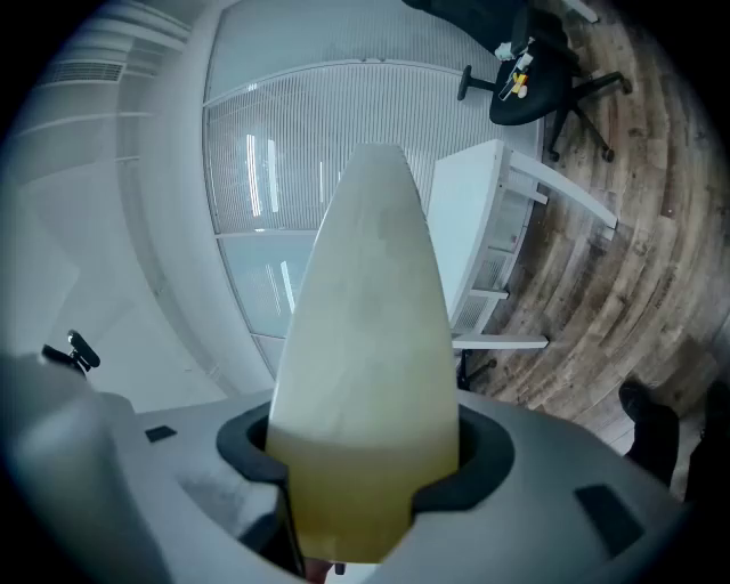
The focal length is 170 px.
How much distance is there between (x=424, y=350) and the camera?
0.068 meters

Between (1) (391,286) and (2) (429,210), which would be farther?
(2) (429,210)

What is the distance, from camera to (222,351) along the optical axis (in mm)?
1995

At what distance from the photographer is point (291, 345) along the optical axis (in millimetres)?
68

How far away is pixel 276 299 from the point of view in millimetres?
1396

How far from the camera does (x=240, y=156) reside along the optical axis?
79.7cm

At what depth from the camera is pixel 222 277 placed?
4.327 ft

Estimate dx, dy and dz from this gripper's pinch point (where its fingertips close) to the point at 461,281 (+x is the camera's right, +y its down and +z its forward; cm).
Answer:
(30.8, -9.4, 40.0)

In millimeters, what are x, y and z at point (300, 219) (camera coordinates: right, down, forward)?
(-431, -486, 1030)

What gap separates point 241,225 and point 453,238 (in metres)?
1.374

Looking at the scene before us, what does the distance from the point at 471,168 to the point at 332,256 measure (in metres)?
0.604

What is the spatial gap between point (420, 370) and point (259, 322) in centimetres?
189.2

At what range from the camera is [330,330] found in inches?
2.84

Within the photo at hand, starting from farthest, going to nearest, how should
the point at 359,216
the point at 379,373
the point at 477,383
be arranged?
the point at 477,383
the point at 359,216
the point at 379,373

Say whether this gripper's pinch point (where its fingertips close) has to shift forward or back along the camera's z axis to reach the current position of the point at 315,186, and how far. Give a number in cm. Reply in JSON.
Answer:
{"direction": "forward", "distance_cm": 80.6}

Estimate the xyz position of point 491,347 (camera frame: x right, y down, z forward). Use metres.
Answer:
(0.592, 0.254, 0.699)

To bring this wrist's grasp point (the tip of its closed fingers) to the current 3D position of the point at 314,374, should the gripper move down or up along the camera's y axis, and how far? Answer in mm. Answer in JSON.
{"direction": "up", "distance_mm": 21}

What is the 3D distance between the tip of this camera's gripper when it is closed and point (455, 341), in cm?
74.3

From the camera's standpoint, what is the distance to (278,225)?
1056 mm

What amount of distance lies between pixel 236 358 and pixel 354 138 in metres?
2.806

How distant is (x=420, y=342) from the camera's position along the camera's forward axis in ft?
0.229

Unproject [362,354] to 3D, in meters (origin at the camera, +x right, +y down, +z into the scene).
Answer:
(-0.002, 0.024, 0.067)

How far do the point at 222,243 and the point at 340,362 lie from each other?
1.662m

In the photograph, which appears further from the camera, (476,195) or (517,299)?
(517,299)

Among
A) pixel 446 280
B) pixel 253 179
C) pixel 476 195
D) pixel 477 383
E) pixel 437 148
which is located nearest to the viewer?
pixel 476 195

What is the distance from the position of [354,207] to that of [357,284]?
6.1cm

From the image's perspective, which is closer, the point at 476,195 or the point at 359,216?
the point at 359,216
